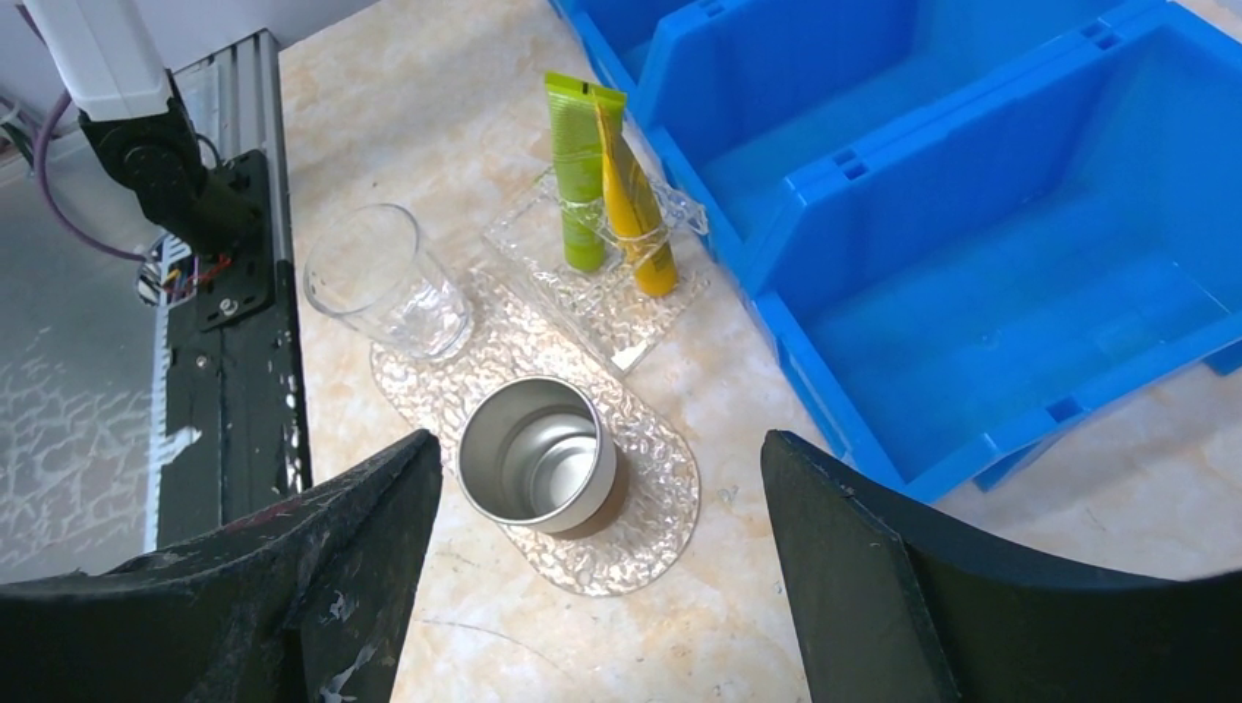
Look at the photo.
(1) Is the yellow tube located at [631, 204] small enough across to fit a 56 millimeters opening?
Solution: yes
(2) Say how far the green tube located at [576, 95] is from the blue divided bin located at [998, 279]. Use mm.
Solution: approx 269 millimeters
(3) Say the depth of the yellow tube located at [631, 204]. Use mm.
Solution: The depth is 345 millimeters.
